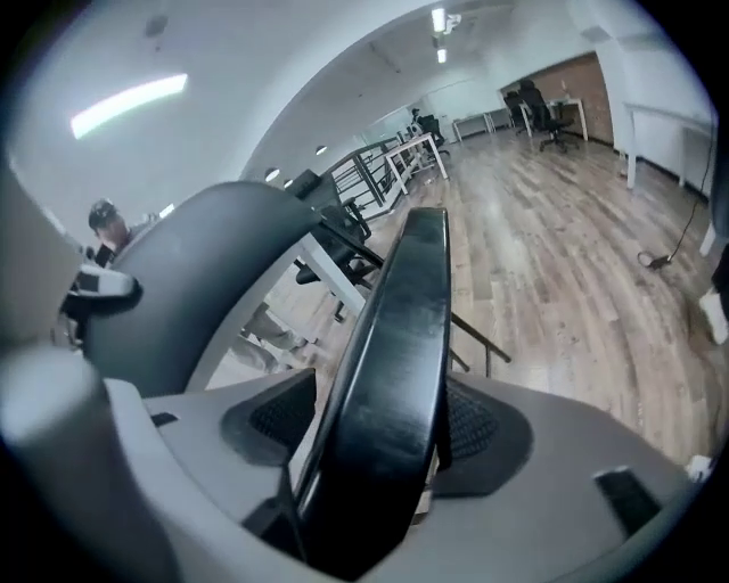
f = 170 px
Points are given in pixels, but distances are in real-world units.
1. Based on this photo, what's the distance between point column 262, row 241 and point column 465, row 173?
3.02 metres.
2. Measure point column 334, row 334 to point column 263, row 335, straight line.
0.57 metres.
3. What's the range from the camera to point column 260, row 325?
1.18 metres.
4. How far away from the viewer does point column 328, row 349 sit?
1.22 metres.
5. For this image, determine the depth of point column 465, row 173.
2.16 metres.
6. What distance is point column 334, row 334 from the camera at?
1.30 metres.
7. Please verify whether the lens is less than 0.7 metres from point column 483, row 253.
No.
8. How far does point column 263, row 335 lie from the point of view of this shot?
1.21 metres.
